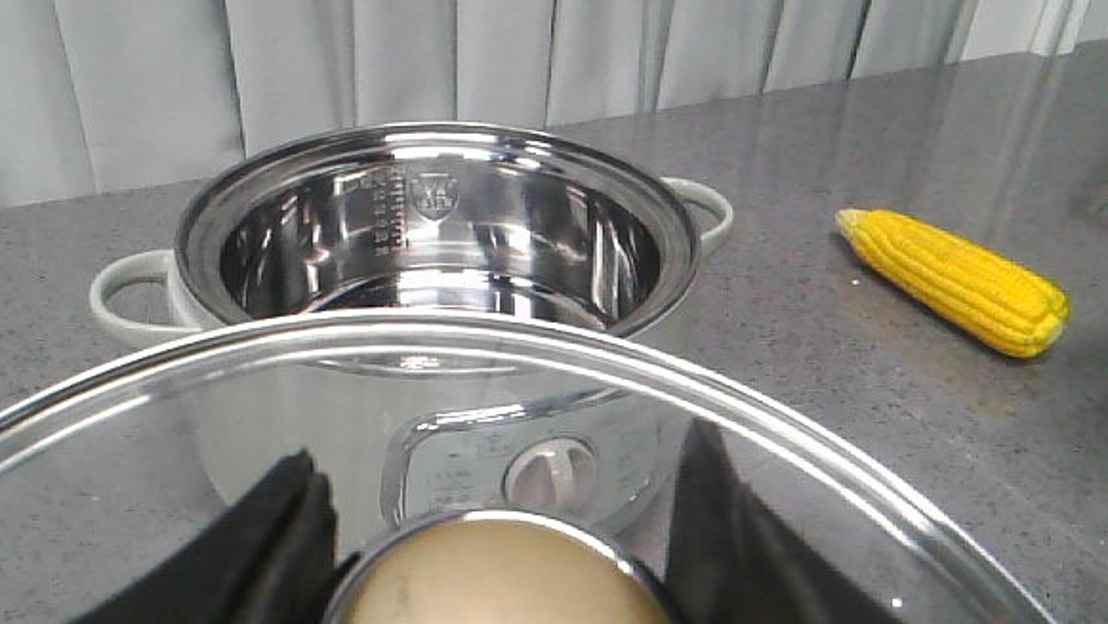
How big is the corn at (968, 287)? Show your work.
Real span ≈ 17.4 cm
Opposite edges: (837, 222), (1059, 333)
Span in pixels = sqrt((1059 - 837)^2 + (333 - 222)^2) = 248 px
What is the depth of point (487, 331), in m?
0.197
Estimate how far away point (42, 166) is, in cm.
70.3
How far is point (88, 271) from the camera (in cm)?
63.4
